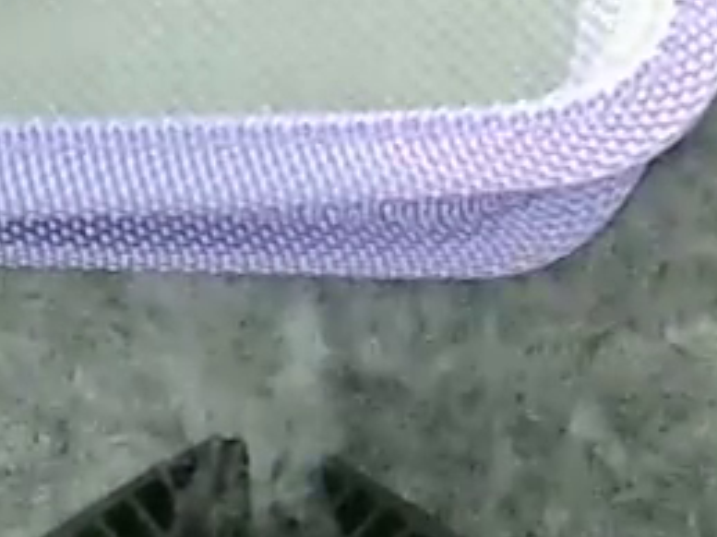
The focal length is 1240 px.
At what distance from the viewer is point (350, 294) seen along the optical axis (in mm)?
142

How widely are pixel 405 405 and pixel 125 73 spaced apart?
51mm

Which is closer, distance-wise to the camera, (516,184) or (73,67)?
(516,184)

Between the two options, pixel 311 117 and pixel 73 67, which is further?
pixel 73 67

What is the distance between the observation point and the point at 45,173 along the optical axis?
12.0 centimetres

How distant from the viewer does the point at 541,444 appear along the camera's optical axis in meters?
0.140

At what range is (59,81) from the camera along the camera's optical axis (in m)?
0.147

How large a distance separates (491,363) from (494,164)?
2.7 cm

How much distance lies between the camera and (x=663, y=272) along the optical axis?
0.468 ft

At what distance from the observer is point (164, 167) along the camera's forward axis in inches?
4.73

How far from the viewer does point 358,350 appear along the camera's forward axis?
14.1 cm

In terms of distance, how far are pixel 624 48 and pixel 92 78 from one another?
0.061 metres

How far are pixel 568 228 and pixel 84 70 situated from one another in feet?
0.194

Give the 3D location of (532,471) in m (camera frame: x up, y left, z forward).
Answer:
(-0.023, -0.019, 0.139)

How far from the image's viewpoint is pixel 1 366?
0.141 m

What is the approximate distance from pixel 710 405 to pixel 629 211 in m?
0.024

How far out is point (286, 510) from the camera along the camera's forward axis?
138 millimetres

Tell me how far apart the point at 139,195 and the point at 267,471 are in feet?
0.122

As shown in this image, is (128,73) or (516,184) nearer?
(516,184)

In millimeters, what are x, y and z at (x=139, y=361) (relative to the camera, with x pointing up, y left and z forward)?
(-11, 25, 141)

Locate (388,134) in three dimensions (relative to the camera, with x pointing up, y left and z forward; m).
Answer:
(0.013, -0.003, 0.123)
